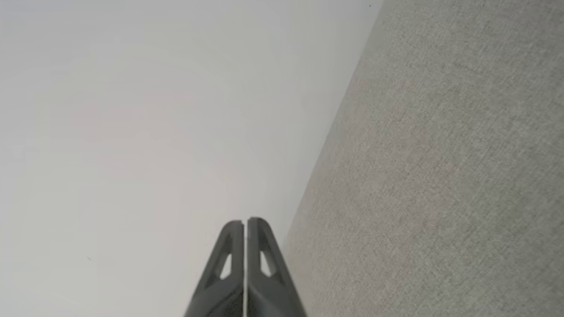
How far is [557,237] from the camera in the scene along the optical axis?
157 mm

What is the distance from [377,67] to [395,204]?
0.466 ft

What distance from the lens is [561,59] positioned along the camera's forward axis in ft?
0.562

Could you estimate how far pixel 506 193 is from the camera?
7.16 inches

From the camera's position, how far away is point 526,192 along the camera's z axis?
6.83 inches

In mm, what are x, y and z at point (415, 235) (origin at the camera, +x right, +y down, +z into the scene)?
(81, 48, 233)

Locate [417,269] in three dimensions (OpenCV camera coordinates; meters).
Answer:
(0.080, 0.067, 0.225)

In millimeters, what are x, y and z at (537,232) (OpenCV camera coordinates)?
(108, 32, 165)

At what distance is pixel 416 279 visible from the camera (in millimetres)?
225

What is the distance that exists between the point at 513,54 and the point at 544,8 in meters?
0.024

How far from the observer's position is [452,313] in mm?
196

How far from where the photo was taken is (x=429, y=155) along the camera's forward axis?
239 mm

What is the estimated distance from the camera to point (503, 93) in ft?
0.646

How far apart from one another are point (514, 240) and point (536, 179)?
29 millimetres

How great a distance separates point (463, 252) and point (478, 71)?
0.101m

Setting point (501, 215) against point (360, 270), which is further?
point (360, 270)

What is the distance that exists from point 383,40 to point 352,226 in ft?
0.567

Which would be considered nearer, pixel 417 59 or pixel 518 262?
pixel 518 262

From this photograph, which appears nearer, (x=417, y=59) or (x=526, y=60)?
(x=526, y=60)

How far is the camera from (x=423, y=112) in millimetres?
255
